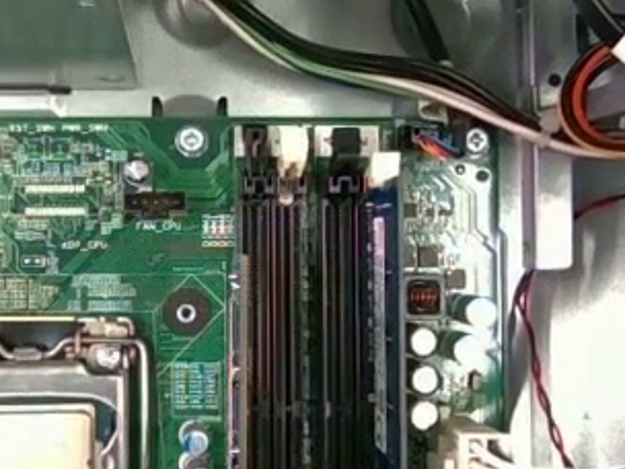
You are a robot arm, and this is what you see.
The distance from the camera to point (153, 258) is 20.3 centimeters.
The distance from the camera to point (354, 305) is 20.3 centimeters.
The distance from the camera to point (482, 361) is 21.1 centimeters.
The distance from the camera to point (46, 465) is 19.2 centimeters.
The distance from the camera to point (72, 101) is 20.7 centimeters.
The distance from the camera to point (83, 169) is 20.1 centimeters.
